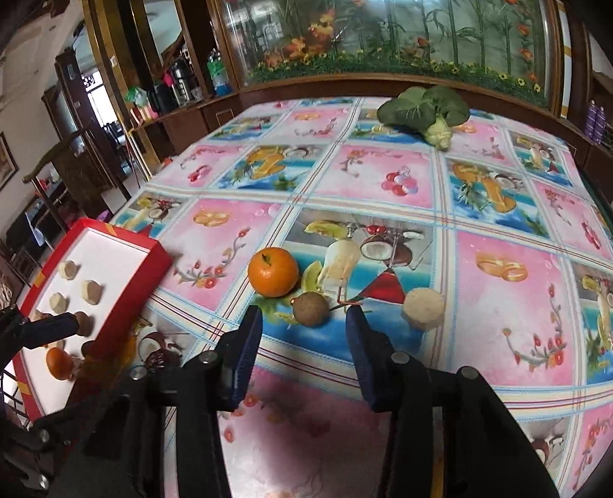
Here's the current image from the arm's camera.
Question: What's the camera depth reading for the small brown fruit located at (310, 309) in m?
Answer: 0.137 metres

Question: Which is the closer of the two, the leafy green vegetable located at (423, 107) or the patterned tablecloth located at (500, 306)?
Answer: the patterned tablecloth

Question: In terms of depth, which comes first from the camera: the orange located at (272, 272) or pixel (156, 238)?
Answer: the orange located at (272, 272)

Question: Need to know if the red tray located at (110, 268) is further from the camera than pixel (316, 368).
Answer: yep

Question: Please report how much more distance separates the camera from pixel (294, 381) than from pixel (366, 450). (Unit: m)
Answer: 0.035 metres

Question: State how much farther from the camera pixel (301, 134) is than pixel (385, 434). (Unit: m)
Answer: 0.274 metres

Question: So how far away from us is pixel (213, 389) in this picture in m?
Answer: 0.064 metres

